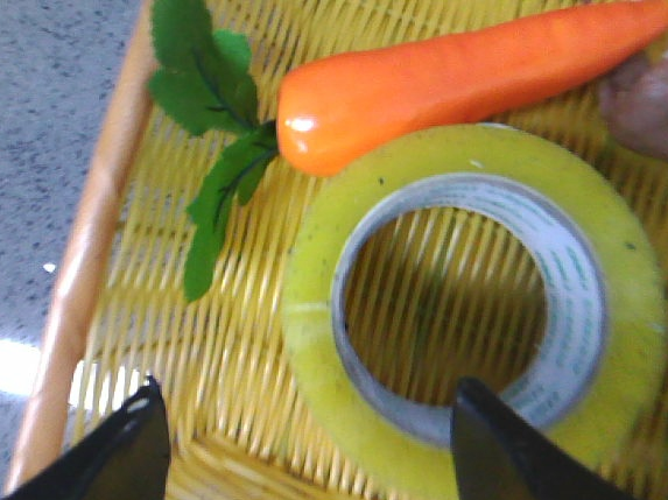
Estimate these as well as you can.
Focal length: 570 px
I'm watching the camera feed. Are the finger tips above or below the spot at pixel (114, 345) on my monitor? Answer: below
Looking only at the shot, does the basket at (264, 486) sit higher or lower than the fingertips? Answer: lower
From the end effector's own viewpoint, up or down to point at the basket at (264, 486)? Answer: down
